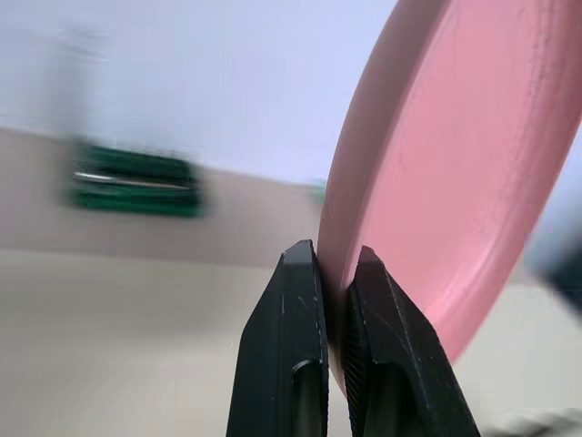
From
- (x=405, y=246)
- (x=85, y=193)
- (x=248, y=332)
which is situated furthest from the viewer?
(x=85, y=193)

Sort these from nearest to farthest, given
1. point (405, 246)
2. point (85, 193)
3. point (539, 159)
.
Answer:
point (405, 246) < point (539, 159) < point (85, 193)

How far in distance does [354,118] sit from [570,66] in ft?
0.52

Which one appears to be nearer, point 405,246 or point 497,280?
point 405,246

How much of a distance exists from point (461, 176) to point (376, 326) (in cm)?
11.6

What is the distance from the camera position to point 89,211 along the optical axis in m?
0.37

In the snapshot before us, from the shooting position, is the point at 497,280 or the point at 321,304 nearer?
the point at 321,304

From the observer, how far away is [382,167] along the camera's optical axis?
2.51 inches

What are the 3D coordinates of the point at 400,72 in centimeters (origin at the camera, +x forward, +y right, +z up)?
(6.4, 2.0, 2.6)

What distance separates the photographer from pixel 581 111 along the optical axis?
0.18 meters

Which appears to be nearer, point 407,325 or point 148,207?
point 407,325

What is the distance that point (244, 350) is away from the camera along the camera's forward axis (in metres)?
0.06

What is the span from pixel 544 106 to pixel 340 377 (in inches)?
7.04

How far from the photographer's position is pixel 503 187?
194 millimetres

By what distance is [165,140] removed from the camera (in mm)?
483

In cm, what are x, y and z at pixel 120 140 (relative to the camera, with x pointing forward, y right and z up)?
(46.3, -22.2, 10.4)

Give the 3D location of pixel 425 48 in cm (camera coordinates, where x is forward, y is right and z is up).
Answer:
(6.0, 2.3, 2.9)

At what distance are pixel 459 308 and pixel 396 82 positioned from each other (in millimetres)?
168

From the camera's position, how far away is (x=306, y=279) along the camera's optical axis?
73 mm

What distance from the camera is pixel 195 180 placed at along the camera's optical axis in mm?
457

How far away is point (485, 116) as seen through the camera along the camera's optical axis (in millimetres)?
148

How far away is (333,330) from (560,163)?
18.6 centimetres
